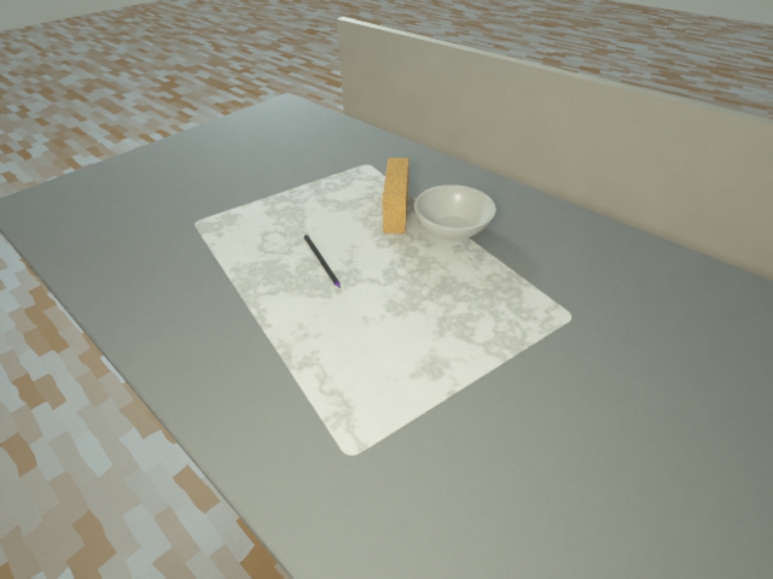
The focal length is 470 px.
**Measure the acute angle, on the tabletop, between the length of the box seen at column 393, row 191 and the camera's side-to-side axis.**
86°

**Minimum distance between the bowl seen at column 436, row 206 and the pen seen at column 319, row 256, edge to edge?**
13 cm

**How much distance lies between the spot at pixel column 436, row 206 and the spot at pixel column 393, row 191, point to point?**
8 cm

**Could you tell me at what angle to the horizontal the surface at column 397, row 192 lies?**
2°

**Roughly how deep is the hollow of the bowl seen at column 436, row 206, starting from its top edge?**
3 cm

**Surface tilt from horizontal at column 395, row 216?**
90°

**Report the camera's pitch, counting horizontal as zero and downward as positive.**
43°

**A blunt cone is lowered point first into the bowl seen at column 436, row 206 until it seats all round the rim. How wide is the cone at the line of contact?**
10 cm

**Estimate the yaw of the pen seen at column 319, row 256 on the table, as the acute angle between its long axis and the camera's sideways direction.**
62°

